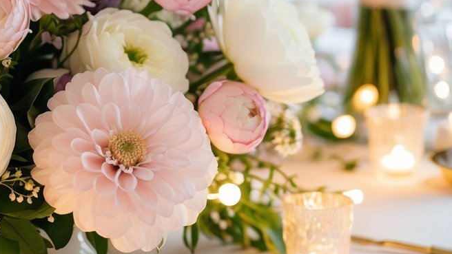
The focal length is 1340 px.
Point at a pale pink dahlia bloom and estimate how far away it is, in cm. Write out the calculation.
Pixel: (122, 156)
Edge pixels: (51, 99), (196, 216)
Span in pixels = sqrt((196 - 51)^2 + (216 - 99)^2) = 186 px
True span: about 11.8 cm
Distance from the camera = focal length * true span / span in pixels = 1340 * 11.8 / 186 = 85.0 cm
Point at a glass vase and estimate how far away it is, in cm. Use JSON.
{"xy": [386, 24], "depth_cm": 148.2}
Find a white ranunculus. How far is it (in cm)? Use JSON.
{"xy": [264, 40], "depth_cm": 94.0}
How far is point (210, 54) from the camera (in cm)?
103.8
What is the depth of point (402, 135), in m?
1.270
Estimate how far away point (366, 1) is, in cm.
149.0
